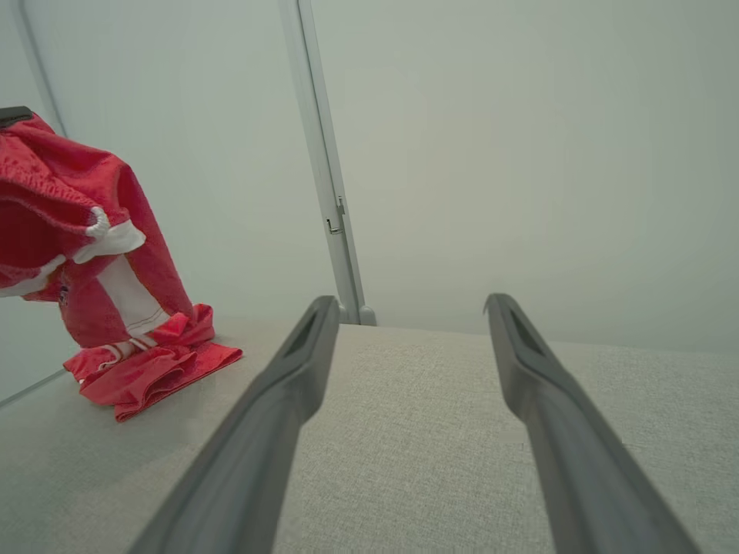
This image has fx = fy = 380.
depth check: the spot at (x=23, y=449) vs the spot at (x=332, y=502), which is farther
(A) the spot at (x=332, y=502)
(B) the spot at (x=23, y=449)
(B) the spot at (x=23, y=449)
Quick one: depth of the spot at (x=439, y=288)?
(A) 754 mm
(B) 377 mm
(A) 754 mm
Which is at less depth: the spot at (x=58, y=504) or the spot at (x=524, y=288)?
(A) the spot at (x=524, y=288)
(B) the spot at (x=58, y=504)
(B) the spot at (x=58, y=504)
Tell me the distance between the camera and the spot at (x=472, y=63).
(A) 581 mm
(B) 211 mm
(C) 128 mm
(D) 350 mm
(A) 581 mm
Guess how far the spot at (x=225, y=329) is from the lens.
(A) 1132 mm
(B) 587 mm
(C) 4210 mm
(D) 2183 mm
(B) 587 mm
